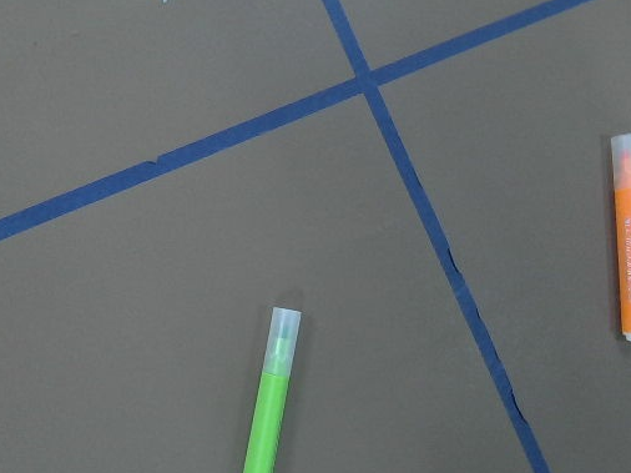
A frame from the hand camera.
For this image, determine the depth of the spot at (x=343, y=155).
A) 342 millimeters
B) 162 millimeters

A

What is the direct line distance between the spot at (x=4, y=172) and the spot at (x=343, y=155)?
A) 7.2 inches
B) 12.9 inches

A

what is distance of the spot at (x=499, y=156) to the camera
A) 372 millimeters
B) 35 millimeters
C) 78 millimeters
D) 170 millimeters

A

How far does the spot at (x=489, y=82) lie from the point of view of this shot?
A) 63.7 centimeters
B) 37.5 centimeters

B

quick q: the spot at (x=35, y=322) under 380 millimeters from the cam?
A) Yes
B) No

A

